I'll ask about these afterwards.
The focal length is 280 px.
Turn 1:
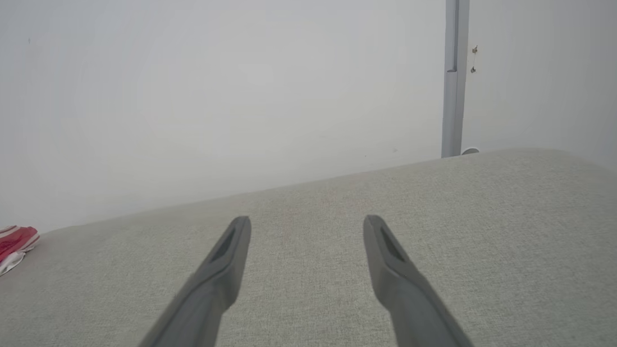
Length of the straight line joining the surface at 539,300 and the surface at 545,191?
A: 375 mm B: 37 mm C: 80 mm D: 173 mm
D: 173 mm
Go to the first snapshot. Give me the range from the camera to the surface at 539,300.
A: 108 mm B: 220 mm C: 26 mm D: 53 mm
B: 220 mm
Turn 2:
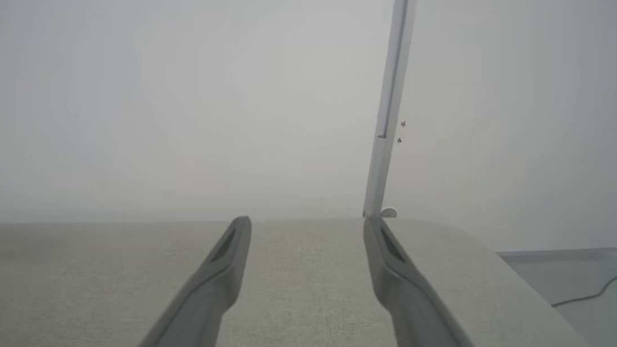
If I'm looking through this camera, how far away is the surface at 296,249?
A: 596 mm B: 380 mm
B: 380 mm
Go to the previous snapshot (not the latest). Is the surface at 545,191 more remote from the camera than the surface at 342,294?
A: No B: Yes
B: Yes
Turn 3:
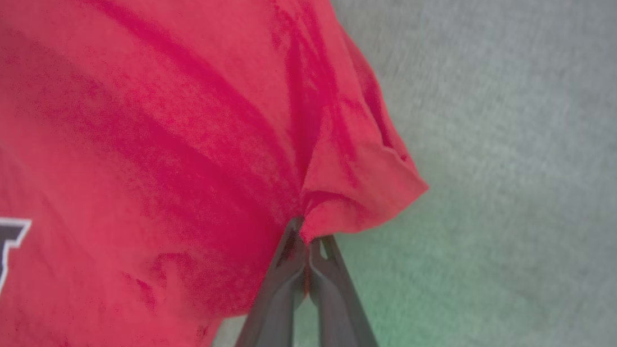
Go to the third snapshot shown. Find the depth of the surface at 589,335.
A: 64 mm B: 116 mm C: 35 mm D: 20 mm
B: 116 mm
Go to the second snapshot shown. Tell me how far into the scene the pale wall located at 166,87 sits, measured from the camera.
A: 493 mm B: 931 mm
A: 493 mm
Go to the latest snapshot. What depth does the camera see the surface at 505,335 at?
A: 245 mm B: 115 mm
B: 115 mm
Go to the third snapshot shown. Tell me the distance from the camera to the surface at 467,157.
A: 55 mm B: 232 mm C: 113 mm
C: 113 mm
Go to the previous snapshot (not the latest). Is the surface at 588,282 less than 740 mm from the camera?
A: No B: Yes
A: No
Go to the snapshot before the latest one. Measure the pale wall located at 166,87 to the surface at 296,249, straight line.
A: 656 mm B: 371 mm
B: 371 mm
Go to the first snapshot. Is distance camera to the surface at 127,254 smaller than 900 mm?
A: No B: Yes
B: Yes
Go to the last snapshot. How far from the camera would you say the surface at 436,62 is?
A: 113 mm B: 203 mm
A: 113 mm
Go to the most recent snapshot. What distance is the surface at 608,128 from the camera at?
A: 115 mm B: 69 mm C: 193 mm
A: 115 mm
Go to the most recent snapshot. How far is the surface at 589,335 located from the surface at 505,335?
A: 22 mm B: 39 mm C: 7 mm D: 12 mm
B: 39 mm
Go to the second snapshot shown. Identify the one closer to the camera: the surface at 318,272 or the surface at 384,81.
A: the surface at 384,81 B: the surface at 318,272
B: the surface at 318,272
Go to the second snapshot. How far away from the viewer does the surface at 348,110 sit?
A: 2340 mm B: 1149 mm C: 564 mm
C: 564 mm
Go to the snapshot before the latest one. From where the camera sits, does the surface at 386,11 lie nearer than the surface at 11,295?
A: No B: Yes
A: No
